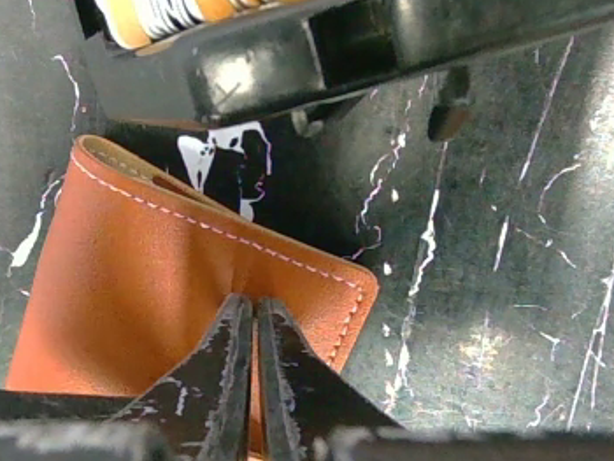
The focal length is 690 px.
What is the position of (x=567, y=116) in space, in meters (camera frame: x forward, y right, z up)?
(0.134, 0.050, 0.022)

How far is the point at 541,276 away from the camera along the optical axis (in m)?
0.146

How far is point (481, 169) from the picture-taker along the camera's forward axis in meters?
0.142

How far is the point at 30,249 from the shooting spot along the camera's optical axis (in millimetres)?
176

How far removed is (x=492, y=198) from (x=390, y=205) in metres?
0.021

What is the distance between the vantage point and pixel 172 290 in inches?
6.00

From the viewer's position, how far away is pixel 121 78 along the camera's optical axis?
0.314ft

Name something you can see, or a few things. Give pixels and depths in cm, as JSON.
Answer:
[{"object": "black box", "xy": [434, 6], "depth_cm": 5.9}, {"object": "card holder", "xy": [157, 276], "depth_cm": 15.2}]

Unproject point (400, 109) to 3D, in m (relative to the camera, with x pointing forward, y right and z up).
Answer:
(0.141, 0.019, 0.025)

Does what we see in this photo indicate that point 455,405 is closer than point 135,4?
No

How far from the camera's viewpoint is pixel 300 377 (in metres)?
0.099

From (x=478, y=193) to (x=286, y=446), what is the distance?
3.35 inches

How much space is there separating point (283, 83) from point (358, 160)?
8.3 centimetres

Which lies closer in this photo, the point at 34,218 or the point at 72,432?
the point at 72,432

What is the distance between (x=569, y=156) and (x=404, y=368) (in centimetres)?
6.0

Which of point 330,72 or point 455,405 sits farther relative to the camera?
point 455,405

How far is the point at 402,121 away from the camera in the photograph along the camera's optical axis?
0.142 m

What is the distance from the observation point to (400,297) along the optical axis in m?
0.156
